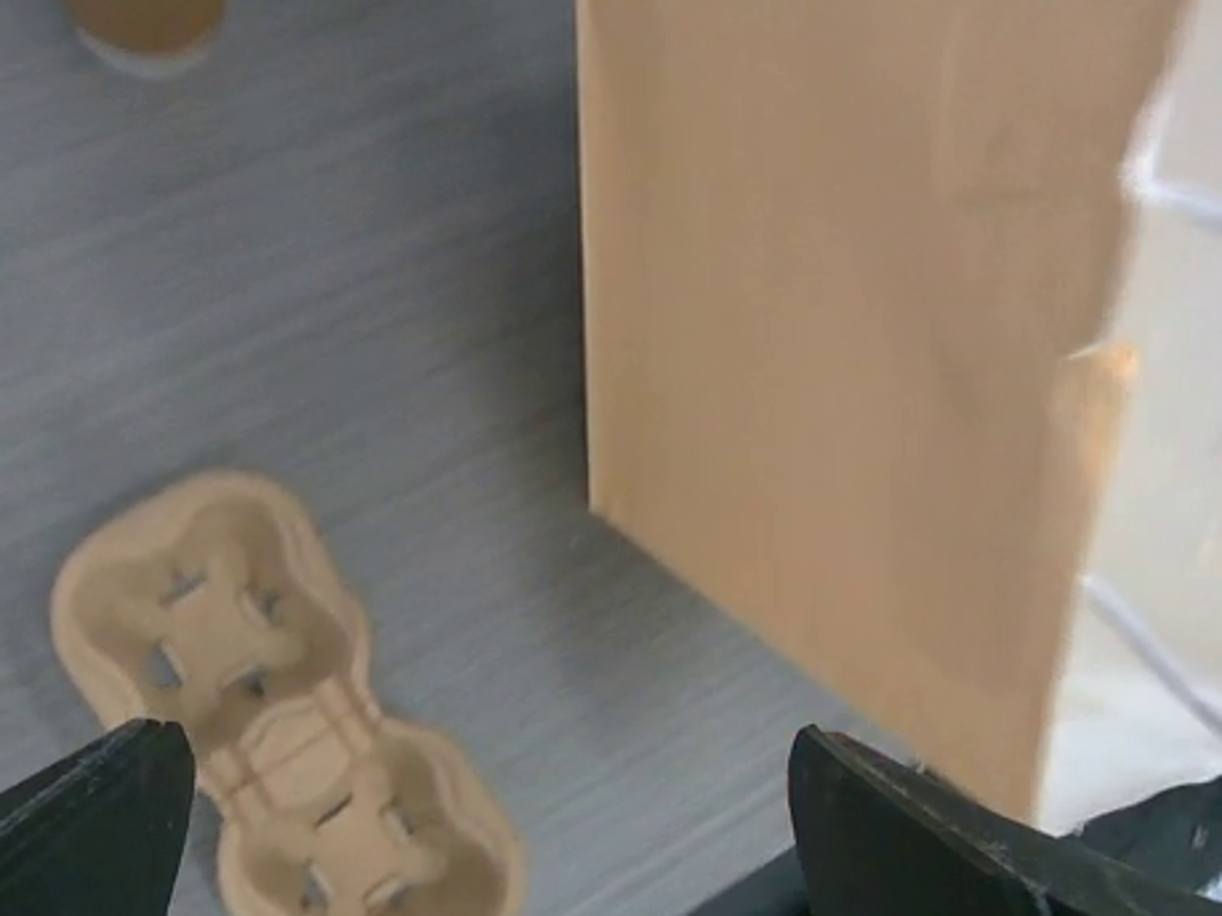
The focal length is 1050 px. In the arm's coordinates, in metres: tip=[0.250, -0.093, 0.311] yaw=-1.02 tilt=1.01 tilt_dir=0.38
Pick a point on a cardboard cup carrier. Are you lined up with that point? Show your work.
Cardboard cup carrier: at (203, 616)
Spot straight below the gripper: (315, 730)
Gap right in the picture ≈ -0.041 m
Gap up in the picture ≈ 0.045 m
Picture right, in the arm's axes = (cos(yaw), sin(yaw)) = (cos(-1.02), sin(-1.02)) = (0.523, -0.852)
Picture up, in the arm's axes = (-sin(yaw), cos(yaw)) = (0.852, 0.523)
Move = gap right · picture right + gap up · picture up = -0.041 · (0.523, -0.852) + 0.045 · (0.852, 0.523) = (0.017, 0.058) m
Goal = tip + move = (0.250, -0.093) + (0.017, 0.058) = (0.267, -0.035) m
Distance to move = √(0.017² + 0.058²) = 0.060 m
Lined up (within 0.02 m)? 0.060 ≥ 0.02, so no
